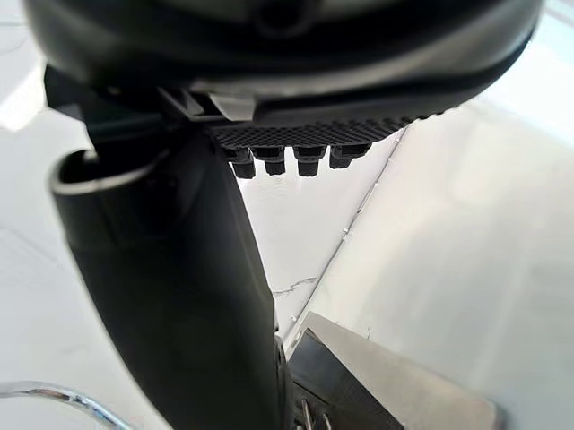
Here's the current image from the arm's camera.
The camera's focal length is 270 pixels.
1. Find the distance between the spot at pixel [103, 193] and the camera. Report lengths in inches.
1.7 inches.
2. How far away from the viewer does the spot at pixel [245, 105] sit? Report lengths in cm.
5.3 centimetres.
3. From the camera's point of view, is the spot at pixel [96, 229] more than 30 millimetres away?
Yes.
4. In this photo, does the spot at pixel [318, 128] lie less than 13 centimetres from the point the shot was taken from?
Yes.
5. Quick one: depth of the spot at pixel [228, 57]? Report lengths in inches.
1.7 inches.
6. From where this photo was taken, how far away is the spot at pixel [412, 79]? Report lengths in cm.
4.4 centimetres.
